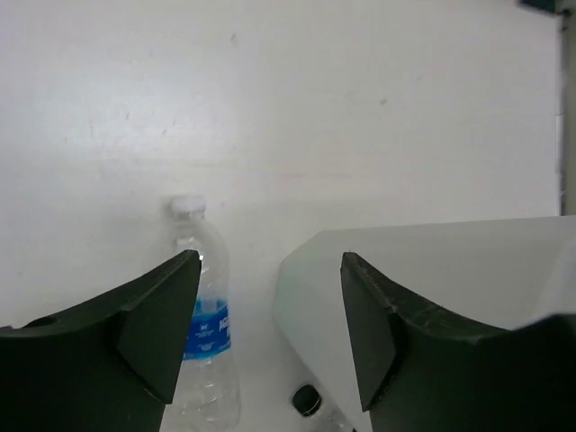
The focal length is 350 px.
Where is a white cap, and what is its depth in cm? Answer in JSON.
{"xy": [184, 202], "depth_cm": 36.0}
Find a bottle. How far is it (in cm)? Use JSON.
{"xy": [204, 405], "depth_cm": 37.7}
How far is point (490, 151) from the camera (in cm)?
54.3
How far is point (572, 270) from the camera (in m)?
0.15
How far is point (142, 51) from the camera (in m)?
0.34
